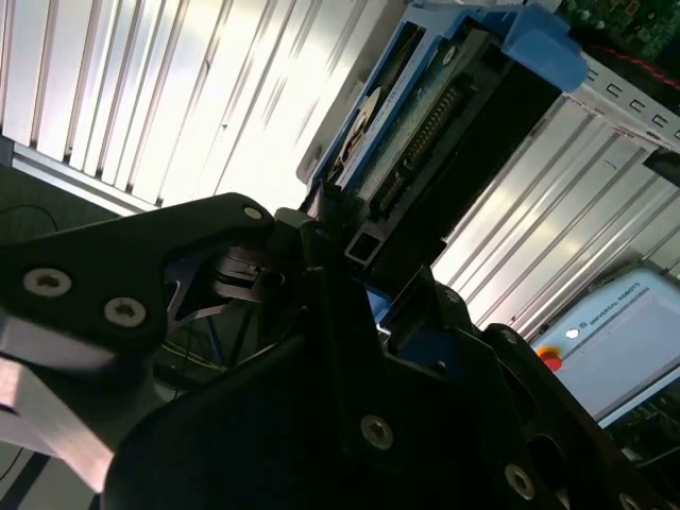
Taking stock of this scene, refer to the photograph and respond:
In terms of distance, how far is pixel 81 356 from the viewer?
0.203ft

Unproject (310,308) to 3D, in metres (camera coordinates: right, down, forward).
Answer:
(-0.006, 0.012, 0.091)

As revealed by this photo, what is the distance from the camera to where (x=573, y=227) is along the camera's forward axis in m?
0.542

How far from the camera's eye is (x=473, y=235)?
553 millimetres

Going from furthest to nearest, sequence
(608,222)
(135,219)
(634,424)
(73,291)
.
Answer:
1. (634,424)
2. (608,222)
3. (135,219)
4. (73,291)

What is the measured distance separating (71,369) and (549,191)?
553mm

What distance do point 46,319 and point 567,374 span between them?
70.5 centimetres

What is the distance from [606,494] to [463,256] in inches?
19.98

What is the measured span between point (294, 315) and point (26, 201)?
1767 millimetres

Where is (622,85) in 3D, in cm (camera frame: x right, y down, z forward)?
(19.7, -11.6, 28.9)

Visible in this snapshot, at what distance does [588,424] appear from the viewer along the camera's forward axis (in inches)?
3.80

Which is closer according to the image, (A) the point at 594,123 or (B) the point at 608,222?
(A) the point at 594,123

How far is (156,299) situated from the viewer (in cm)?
7.2

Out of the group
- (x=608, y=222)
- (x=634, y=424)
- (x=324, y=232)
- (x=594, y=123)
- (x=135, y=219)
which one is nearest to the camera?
(x=135, y=219)

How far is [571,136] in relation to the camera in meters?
0.481

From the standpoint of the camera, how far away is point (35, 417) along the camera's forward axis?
66 millimetres

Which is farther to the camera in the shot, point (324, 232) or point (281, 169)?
point (281, 169)

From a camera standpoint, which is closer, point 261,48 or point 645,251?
point 261,48

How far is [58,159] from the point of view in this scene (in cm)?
52.0

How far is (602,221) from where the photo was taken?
21.08 inches

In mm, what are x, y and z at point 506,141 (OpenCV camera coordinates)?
(45, -30, 112)

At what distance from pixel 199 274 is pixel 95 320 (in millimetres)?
37

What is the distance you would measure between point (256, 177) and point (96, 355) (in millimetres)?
480
